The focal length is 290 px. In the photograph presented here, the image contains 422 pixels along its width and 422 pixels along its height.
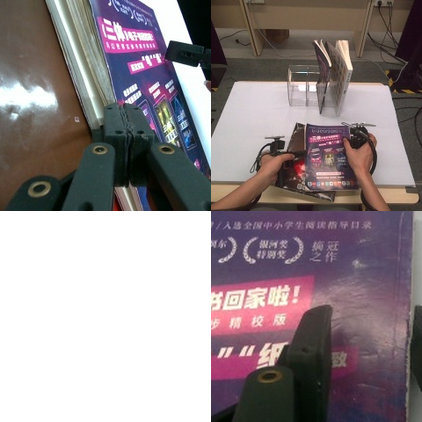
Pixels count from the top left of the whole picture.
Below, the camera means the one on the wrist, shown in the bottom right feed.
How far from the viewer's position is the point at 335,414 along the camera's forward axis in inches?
3.59

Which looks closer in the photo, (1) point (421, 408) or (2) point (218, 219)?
(1) point (421, 408)

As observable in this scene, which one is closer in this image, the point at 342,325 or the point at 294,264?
the point at 342,325

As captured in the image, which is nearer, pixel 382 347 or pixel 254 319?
pixel 382 347

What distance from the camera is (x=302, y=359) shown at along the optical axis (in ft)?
0.237

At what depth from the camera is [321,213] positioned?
0.132m

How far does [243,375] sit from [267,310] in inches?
1.03

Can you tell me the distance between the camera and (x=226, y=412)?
6.8 cm

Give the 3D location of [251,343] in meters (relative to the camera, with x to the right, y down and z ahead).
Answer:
(-0.024, 0.010, 0.109)

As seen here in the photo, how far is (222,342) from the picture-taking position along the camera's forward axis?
11.3 cm

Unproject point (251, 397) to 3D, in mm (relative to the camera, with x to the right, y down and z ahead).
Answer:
(-14, 17, 63)

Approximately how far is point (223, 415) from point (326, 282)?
0.063 meters

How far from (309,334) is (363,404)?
2.9 centimetres

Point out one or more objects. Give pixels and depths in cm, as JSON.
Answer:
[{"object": "cover", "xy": [231, 284], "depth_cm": 12.7}]

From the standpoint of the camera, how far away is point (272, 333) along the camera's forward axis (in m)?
0.109

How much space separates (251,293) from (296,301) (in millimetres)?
21

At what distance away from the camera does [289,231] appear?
13.2cm

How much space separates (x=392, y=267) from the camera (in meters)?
0.106
